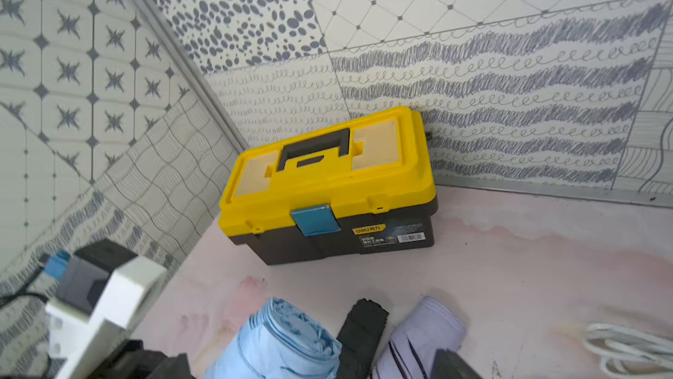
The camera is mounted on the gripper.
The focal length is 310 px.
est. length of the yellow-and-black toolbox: 0.342 m
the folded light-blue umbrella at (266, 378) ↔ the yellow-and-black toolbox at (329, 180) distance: 0.316 m
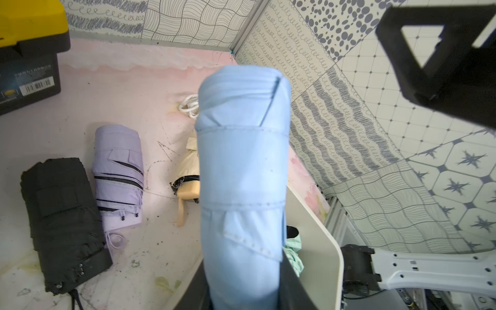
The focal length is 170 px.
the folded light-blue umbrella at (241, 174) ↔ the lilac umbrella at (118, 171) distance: 0.294 m
